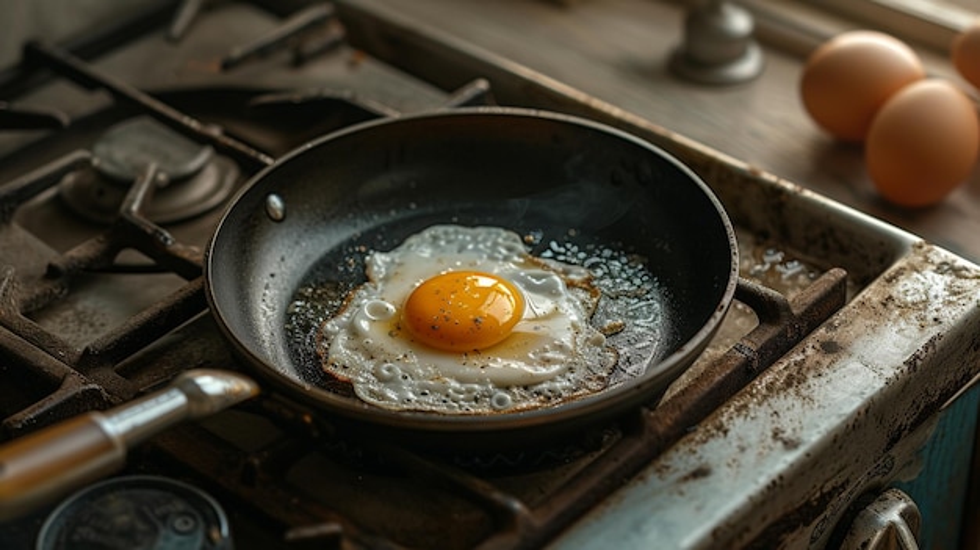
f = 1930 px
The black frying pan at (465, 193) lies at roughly 81.8 centimetres from the camera.
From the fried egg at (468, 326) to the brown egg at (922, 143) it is 25.3 centimetres.
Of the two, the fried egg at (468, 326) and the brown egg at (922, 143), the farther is the brown egg.
